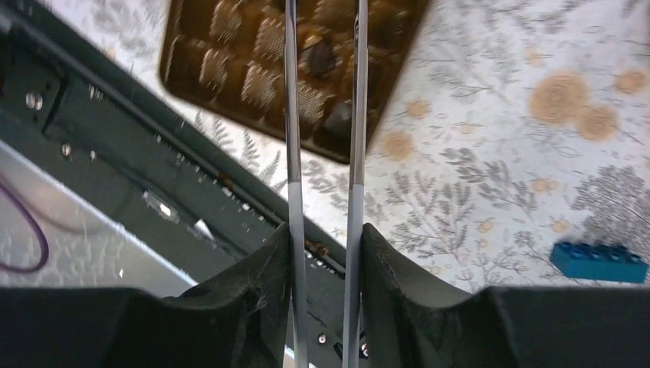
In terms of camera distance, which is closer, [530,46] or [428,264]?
[530,46]

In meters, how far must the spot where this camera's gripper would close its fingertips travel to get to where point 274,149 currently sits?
0.20

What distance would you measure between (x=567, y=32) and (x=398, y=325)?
312 mm

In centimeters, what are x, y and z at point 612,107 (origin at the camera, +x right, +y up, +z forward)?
(24.3, 6.9, 28.1)

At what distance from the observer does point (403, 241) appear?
0.34m

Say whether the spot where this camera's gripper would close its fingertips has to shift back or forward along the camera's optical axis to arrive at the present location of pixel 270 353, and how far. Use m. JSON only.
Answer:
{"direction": "back", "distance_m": 0.057}

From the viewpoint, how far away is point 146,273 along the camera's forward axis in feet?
1.29

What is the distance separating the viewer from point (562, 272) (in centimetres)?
30.5

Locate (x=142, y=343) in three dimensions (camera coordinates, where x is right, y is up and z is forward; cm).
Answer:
(-2.1, -1.8, 3.7)

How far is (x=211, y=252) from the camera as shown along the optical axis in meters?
0.37

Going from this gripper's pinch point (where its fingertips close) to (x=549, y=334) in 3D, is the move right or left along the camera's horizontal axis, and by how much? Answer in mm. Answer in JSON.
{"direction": "right", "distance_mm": 21}

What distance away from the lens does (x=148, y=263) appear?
1.274 ft

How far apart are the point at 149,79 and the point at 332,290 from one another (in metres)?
0.29

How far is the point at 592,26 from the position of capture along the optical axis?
26.5cm

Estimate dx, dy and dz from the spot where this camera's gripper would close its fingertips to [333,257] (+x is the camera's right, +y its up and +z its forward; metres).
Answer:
(0.007, -0.057, 0.212)

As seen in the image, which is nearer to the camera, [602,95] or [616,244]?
[602,95]

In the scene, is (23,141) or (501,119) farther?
(23,141)

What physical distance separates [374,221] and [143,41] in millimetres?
284

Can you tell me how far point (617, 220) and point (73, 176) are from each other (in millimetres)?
558

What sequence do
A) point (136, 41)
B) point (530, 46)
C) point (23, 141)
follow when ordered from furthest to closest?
point (23, 141) > point (136, 41) > point (530, 46)

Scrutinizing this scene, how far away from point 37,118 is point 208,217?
20.5cm

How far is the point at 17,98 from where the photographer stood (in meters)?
0.34

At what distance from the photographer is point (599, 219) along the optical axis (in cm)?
31.1

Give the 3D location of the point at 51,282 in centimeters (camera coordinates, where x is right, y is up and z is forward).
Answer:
(-35.3, -12.1, 41.8)

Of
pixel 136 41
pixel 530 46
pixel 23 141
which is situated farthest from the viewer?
pixel 23 141

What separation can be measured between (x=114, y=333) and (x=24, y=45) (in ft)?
1.43

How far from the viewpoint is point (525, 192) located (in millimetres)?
312
